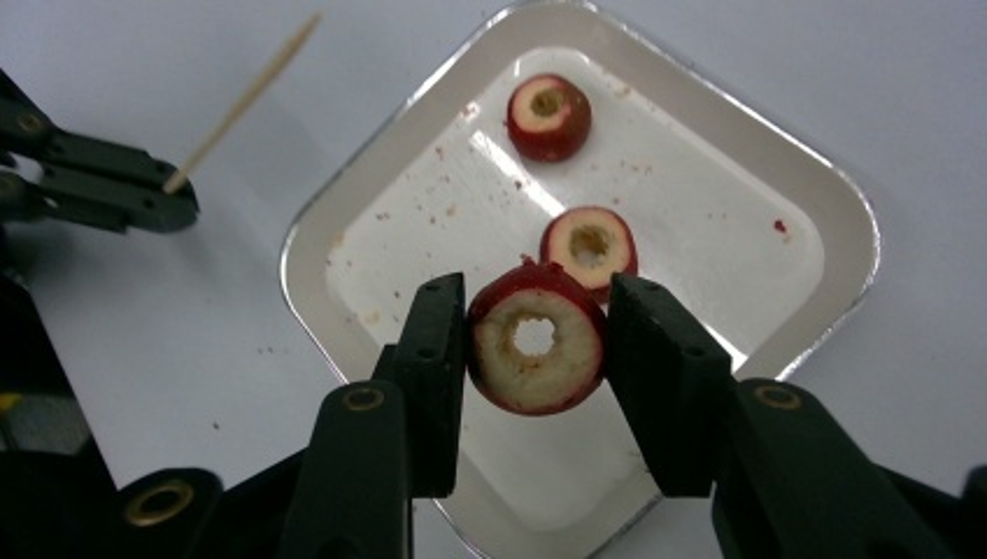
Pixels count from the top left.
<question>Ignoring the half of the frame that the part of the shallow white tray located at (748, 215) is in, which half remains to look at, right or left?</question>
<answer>Left.</answer>
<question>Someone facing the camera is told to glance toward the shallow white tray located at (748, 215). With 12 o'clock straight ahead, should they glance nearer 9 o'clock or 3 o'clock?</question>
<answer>9 o'clock.</answer>
